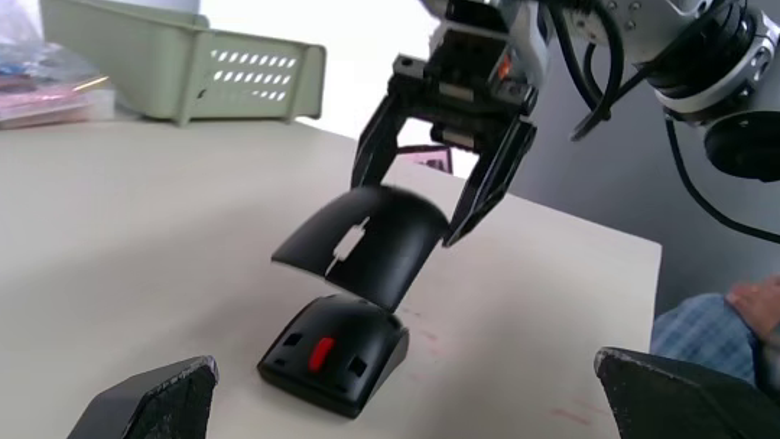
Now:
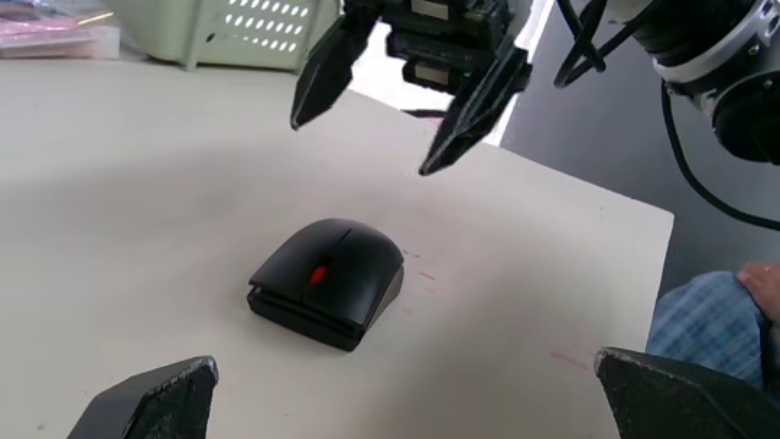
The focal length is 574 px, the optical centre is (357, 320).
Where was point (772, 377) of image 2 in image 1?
[767, 395]
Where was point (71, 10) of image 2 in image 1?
[66, 77]
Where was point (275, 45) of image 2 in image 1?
[264, 96]
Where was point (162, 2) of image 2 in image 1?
[154, 64]
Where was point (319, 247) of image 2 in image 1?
[324, 321]
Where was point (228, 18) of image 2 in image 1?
[219, 74]
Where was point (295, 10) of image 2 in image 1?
[282, 62]
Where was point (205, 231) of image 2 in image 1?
[211, 305]
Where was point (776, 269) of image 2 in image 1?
[764, 288]
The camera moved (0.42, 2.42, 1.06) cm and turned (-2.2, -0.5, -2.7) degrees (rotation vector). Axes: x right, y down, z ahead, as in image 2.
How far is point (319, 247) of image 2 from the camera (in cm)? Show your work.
In image 1: (324, 321)
Lens distortion: small
Corrected for the turn = (324, 321) rotated by (2.2, 0.5, 2.7) degrees = (330, 298)
Parallax in y = 298 - 247 = 51 px
Pixels from centre = 298 - 320 = -22 px
Depth = (focal length * move down - pixels from centre * move ahead) / parallax = (574 * 2.42 - (-22) * 1.06) / 51 = (1389.08 - (-23.32)) / 51 = 1412.4 / 51 = 27.7 cm
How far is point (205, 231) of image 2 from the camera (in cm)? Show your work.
In image 1: (211, 305)
Lens distortion: small
Corrected for the turn = (211, 305) rotated by (2.2, 0.5, 2.7) degrees = (217, 276)
Parallax in y = 276 - 231 = 45 px
Pixels from centre = 276 - 320 = -44 px
Depth = (focal length * move down - pixels from centre * move ahead) / parallax = (574 * 2.42 - (-44) * 1.06) / 45 = (1389.08 - (-46.64)) / 45 = 1435.72 / 45 = 31.9 cm
